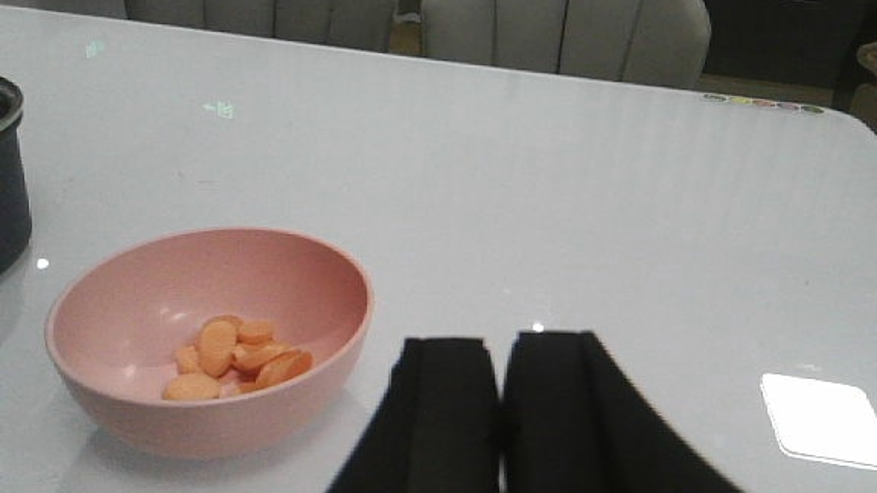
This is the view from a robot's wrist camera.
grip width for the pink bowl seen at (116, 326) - 4.7 inches
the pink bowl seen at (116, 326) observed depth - 13.6 inches
